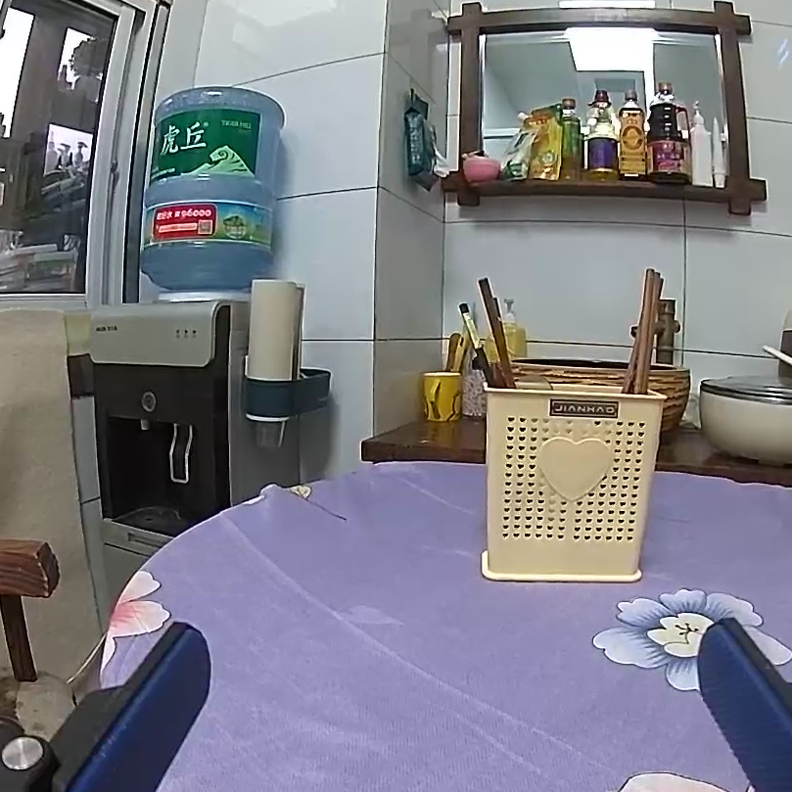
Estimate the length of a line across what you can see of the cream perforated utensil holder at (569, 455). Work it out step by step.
Physical size ≈ 12.9 cm
Opposite edges: (487, 482), (650, 487)
Size in the image = √((650 − 487)² + (487 − 482)²) = 163 px
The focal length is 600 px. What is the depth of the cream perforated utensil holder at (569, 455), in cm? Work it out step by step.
Distance = focal length × physical size / size in the image = 600 × 12.9 / 163 = 47.5 cm
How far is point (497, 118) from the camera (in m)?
1.352
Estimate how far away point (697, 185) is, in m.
1.165
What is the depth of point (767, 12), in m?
1.069
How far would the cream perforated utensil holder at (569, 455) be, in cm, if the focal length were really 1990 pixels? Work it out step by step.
Distance = focal length × physical size / size in the image = 1990 × 12.9 / 163 = 157.5 cm
